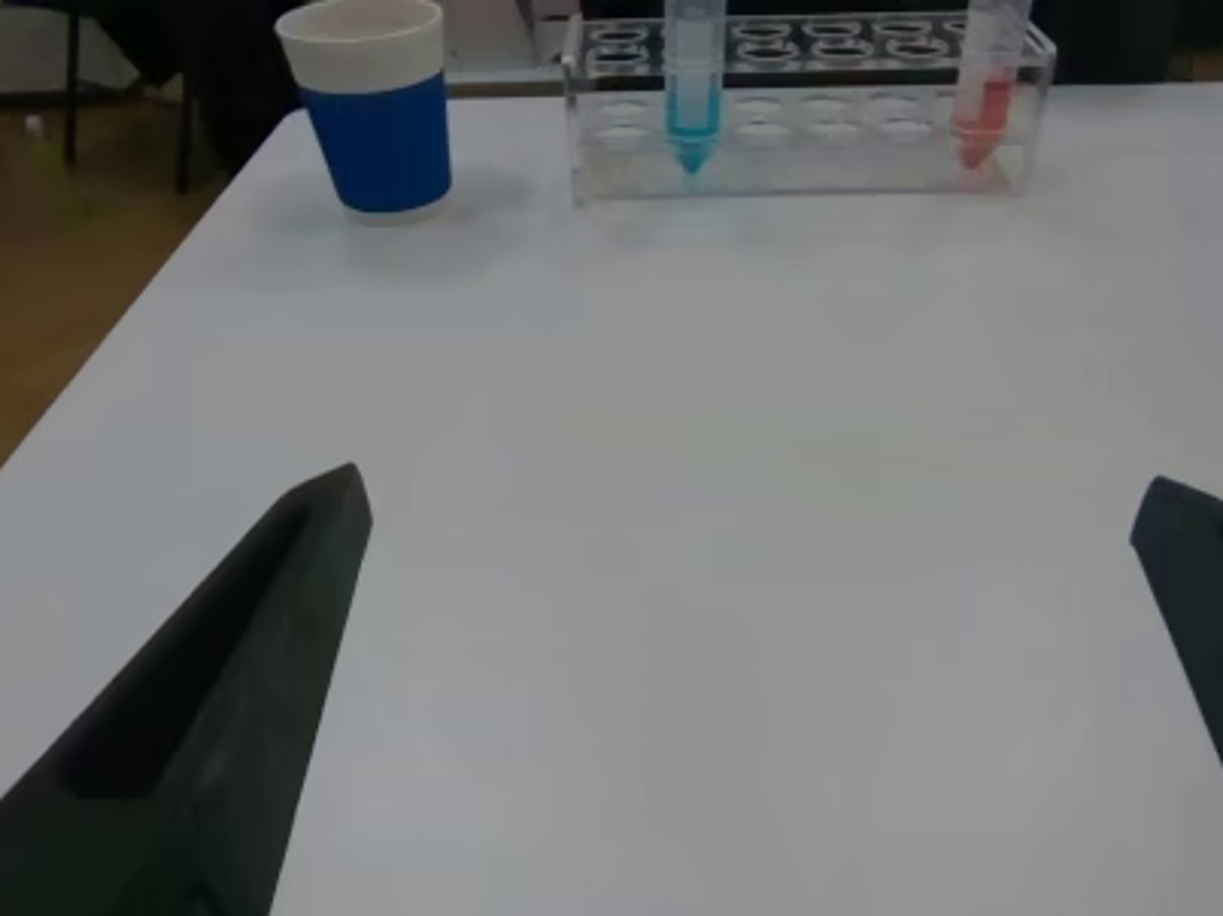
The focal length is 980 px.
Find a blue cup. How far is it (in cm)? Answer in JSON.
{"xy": [362, 43], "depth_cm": 42.9}
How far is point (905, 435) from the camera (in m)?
0.363
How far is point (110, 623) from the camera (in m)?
0.302
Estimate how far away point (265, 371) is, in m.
0.401
